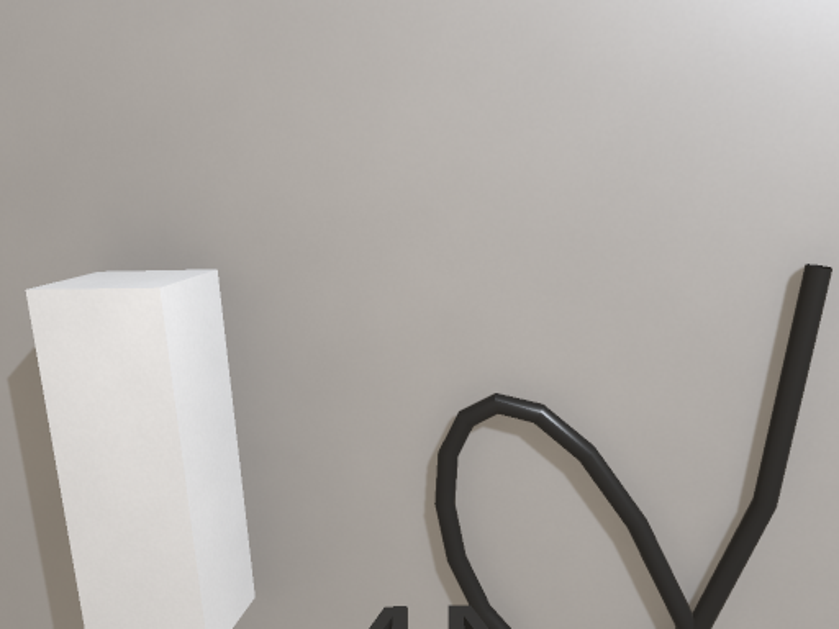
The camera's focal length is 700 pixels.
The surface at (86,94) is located 5 in from the end effector's fingertips.
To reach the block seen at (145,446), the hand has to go left.
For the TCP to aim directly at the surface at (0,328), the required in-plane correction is 4 in left and 1 in up.
